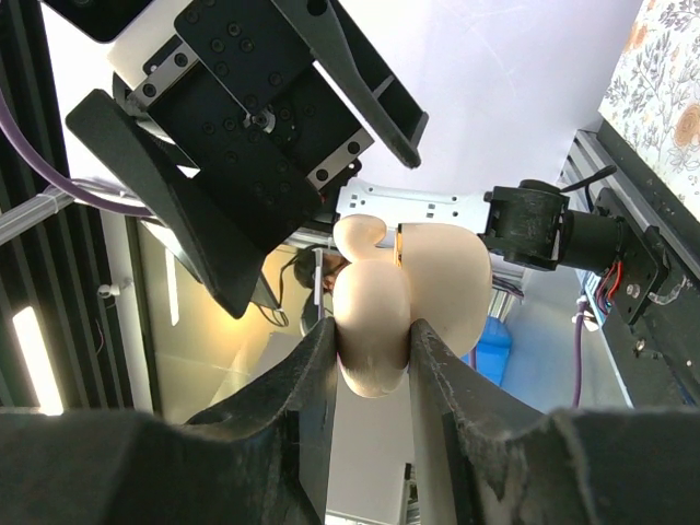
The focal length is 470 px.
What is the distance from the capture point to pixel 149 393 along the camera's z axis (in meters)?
3.652

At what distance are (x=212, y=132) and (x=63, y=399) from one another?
3.307m

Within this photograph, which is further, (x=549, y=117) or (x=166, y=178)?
(x=549, y=117)

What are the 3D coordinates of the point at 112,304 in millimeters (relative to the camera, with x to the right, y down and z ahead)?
(-1570, 280, 3205)

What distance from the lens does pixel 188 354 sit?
3.669 metres

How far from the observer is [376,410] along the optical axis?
2501mm

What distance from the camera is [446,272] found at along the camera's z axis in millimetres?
139

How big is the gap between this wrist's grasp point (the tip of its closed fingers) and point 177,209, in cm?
8.9

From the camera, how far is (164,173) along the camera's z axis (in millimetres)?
193

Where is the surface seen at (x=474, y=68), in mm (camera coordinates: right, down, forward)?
(191, -298, 718)

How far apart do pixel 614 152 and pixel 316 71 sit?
0.532m

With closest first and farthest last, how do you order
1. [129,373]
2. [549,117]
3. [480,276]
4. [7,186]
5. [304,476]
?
[304,476], [480,276], [549,117], [7,186], [129,373]

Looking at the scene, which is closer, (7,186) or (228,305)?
(228,305)

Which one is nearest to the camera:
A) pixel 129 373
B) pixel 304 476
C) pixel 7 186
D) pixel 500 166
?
pixel 304 476

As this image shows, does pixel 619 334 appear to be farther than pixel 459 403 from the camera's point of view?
Yes

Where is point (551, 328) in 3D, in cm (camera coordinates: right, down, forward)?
(29.1, 9.5, 66.4)

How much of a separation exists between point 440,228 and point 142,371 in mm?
3813

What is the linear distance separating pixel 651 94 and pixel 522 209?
0.212 meters

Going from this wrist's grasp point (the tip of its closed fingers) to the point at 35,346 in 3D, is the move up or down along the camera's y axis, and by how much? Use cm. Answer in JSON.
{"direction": "down", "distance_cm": 42.3}

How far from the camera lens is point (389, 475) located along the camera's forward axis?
2.272 meters

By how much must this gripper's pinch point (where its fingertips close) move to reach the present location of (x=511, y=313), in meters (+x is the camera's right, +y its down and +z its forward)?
(0.309, 0.080, 0.760)

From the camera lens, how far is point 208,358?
3658 mm

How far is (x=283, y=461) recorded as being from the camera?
0.200 ft

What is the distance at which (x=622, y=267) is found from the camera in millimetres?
480

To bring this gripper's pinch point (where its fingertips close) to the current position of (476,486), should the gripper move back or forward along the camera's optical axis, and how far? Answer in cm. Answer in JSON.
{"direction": "back", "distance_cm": 9.7}

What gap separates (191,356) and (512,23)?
11.458 feet

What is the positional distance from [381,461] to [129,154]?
2.366m
